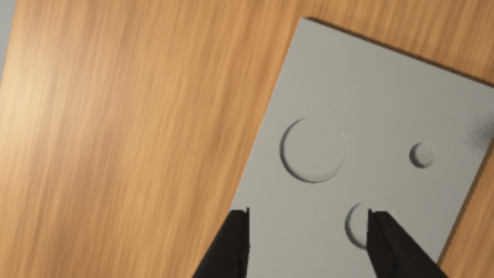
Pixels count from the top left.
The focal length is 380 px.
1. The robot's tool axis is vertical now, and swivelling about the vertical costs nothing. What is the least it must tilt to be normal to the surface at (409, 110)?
0°.
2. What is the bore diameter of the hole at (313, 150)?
4 cm.
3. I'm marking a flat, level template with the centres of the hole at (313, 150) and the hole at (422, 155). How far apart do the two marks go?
7 cm.
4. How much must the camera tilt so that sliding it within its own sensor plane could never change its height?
13°.
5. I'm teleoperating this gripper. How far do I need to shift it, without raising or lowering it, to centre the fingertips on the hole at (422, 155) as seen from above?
8 cm.
